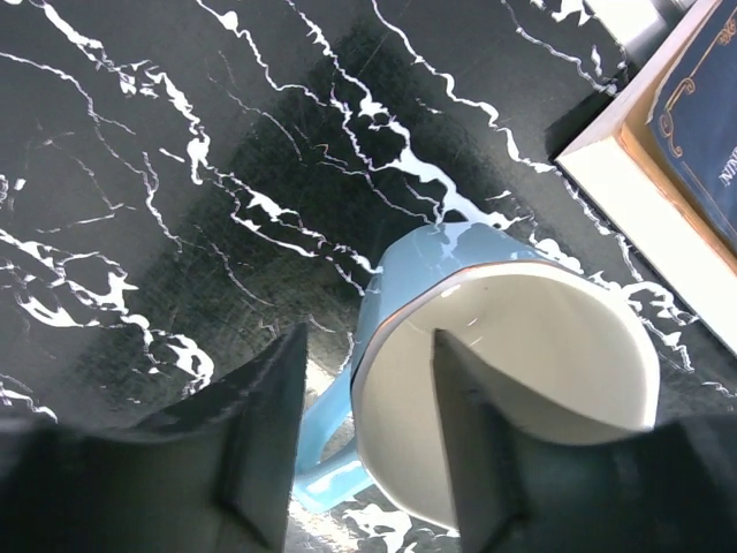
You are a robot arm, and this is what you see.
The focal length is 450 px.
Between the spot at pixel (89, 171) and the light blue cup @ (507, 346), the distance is 207 mm.
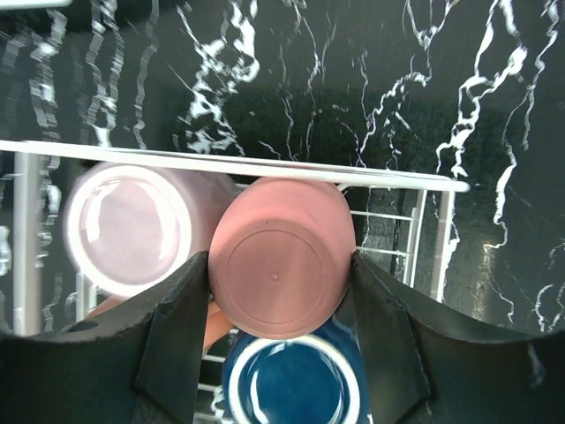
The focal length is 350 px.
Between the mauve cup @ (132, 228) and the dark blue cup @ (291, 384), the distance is 121 mm.
